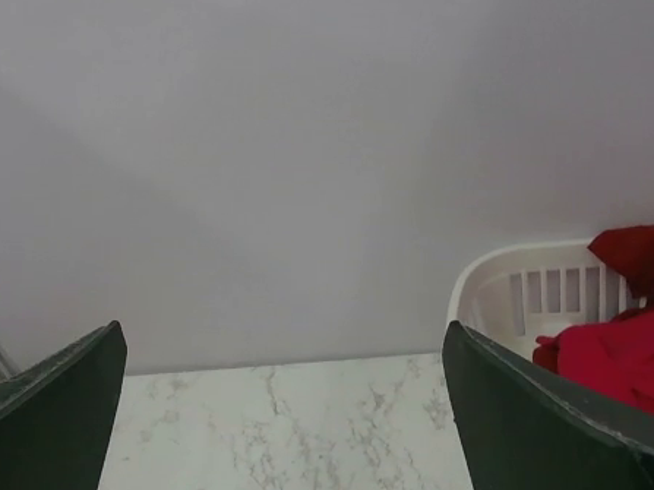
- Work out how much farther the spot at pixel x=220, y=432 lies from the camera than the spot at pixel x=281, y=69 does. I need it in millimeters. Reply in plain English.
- The camera's distance to the spot at pixel x=220, y=432 is greater than its distance to the spot at pixel x=281, y=69 by 174 millimetres.
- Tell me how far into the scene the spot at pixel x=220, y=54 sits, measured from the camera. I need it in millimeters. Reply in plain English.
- The camera depth at the spot at pixel x=220, y=54 is 622 millimetres.
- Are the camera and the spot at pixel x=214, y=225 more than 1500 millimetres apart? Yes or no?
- No
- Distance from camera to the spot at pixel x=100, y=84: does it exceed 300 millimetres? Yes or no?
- Yes
